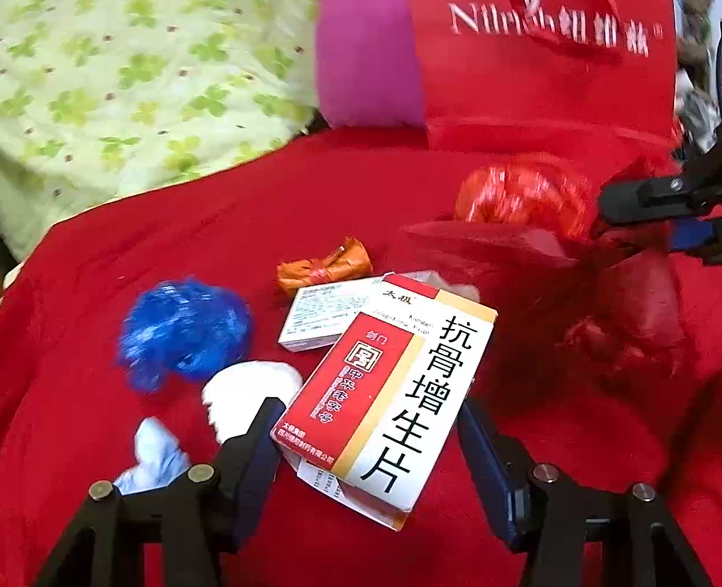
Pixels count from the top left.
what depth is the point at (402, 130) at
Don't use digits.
twenty-one inches
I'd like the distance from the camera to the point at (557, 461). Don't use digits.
six inches
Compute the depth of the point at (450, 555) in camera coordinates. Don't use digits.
five inches
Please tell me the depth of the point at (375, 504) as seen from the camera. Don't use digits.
three inches
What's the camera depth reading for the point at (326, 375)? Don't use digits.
four inches
